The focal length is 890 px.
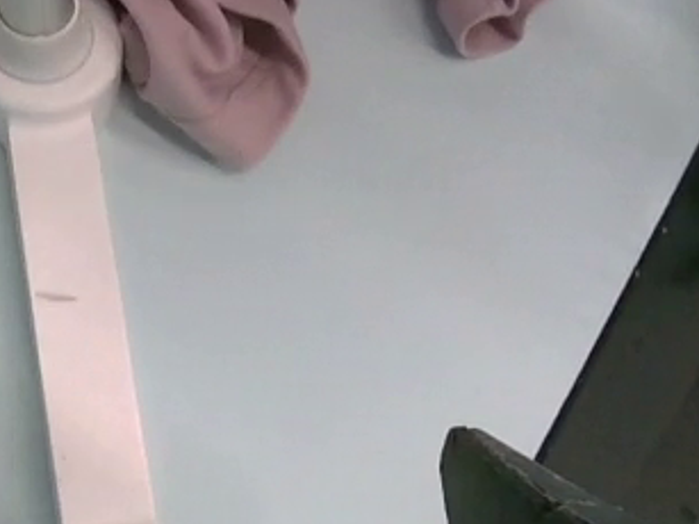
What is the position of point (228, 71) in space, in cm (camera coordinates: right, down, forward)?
(-4.3, -6.6, 31.7)

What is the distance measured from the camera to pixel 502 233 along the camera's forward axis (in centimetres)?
35.7

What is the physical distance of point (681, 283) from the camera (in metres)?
0.374

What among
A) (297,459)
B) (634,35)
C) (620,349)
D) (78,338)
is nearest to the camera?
(78,338)

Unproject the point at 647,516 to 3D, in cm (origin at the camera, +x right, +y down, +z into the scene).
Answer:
(10.7, 9.2, 33.3)

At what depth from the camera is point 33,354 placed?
0.280 metres

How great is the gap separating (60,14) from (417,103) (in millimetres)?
149

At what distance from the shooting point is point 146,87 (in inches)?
11.77

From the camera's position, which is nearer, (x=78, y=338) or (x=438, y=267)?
(x=78, y=338)

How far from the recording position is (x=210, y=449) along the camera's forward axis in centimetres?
29.1

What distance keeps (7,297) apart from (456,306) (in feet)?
0.531

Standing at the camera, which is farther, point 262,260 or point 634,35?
point 634,35

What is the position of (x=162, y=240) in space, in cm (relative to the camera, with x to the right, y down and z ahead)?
(-6.6, -0.8, 30.9)

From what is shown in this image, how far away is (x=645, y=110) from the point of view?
400 mm

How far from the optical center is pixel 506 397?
1.096ft

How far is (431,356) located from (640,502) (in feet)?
0.304

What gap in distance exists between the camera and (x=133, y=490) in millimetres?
260

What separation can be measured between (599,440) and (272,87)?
0.176 meters

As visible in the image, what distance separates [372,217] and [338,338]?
0.162 ft

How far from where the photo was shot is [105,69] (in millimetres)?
295

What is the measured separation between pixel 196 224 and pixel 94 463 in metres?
0.096

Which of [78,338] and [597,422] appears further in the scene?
[597,422]

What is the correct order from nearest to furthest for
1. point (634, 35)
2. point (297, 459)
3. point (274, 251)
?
point (297, 459), point (274, 251), point (634, 35)
